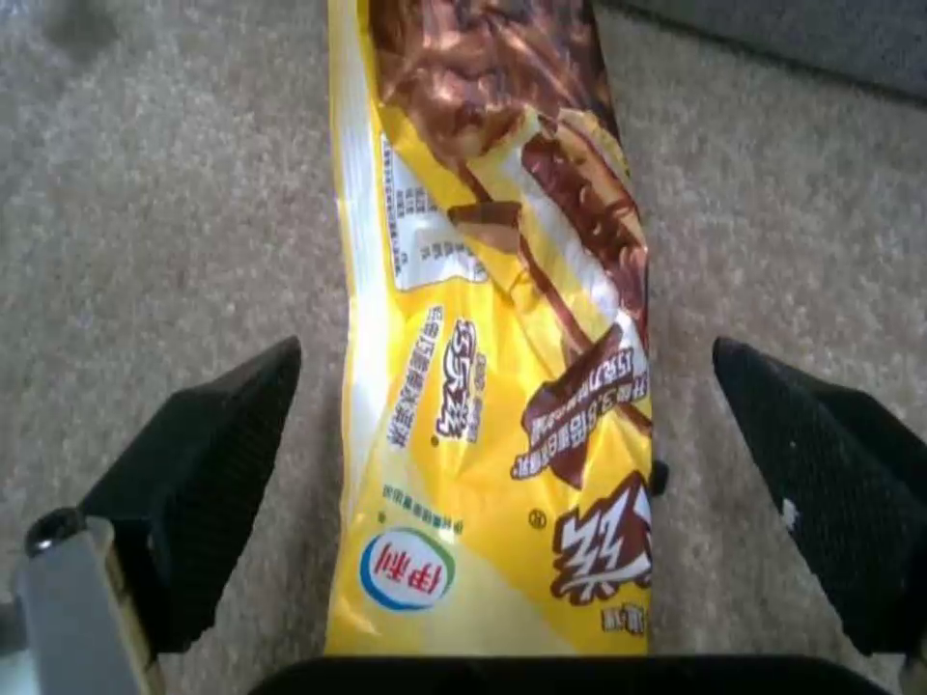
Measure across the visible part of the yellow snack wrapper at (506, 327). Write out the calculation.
True size ~ 8.0 cm
Edge pixels: (350, 327), (647, 328)
Size in pixels = sqrt((647 - 350)**2 + (328 - 327)**2) = 297 px
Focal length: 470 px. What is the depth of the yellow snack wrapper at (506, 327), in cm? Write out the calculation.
Distance = focal length * true size / size in pixels = 470 * 8.0 / 297 = 12.7 cm
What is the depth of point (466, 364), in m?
0.125
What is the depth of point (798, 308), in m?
0.142
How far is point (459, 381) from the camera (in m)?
0.124
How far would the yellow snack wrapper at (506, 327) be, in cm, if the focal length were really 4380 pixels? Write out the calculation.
Distance = focal length * true size / size in pixels = 4380 * 8.0 / 297 = 118.0 cm
